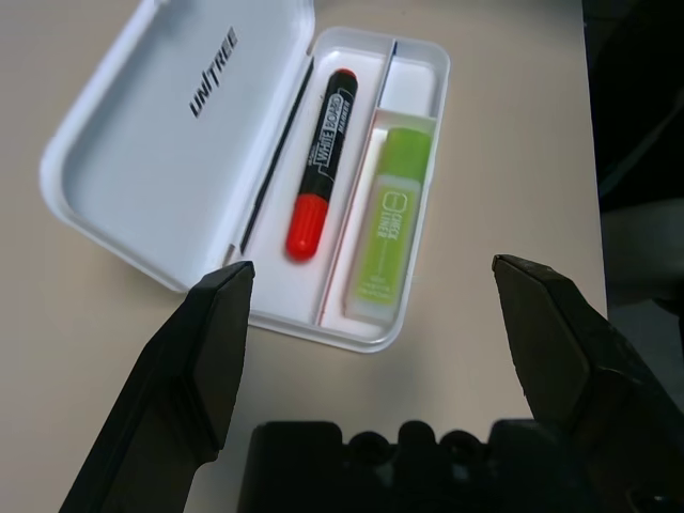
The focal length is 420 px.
Say whether the surface at (563,34) sits closer to the lens than the surface at (630,484) does.
Answer:
no
the depth at the surface at (391,220) in centimetres? Tell me briefly.
Answer:
Measured from the camera, the surface at (391,220) is 21.6 cm away.
Is the surface at (166,58) more distant from the camera than 30 cm?
Answer:
no
In three-dimensional space, how far apart are the surface at (215,192) and the surface at (369,229) in centimetres? Tell me briefly.
Answer:
Straight-line distance, the surface at (215,192) to the surface at (369,229): 7.8 cm.
Let me know whether the surface at (215,192) is farther from the camera than 9.6 cm.
Answer:
yes
How far is the surface at (630,484) located from the surface at (166,58) in centimetres? Tell me briefly.
Answer:
The estimated distance from the surface at (166,58) to the surface at (630,484) is 19.5 cm.
Distance of the surface at (467,279) from the lens in centimetres? Tell me briefly.
Answer:
The depth of the surface at (467,279) is 21.5 cm.
how far the surface at (467,279) from the surface at (391,220)
Use centimetres. Tell me briefly.
Answer:
The surface at (391,220) lies at a distance from the surface at (467,279) of about 4.9 cm.
